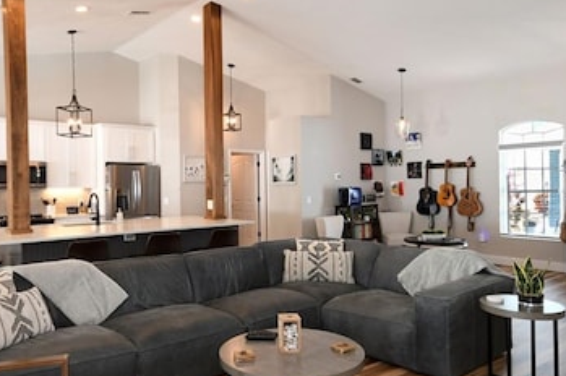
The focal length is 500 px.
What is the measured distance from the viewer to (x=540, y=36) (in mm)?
6412

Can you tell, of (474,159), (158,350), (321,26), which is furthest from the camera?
(474,159)

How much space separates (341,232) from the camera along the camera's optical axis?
28.2 ft

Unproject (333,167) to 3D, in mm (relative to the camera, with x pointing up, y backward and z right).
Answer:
(354, -8944, 875)

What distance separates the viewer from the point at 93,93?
8.01 meters

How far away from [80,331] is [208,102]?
4001 millimetres

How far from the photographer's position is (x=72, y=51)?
765 centimetres

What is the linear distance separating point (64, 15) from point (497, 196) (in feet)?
22.3

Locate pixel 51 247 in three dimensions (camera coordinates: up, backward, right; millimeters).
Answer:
(-560, -4635, -2196)

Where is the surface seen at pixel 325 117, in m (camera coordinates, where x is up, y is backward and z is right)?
(1.22, -8.80, 0.72)

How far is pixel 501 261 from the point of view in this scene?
8161mm

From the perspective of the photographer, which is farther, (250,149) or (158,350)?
(250,149)

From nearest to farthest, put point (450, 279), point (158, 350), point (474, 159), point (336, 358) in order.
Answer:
point (336, 358) < point (158, 350) < point (450, 279) < point (474, 159)

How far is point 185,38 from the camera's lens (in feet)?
24.4

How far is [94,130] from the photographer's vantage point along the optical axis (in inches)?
306

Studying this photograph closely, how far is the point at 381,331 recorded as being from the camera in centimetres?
362

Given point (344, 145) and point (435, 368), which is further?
point (344, 145)

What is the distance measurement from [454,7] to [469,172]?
3503 mm

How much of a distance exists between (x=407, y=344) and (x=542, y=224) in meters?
5.36

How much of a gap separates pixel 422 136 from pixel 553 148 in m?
2.15

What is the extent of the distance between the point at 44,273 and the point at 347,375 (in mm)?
2188

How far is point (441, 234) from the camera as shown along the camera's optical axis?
7.42m

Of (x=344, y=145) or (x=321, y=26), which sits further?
(x=344, y=145)
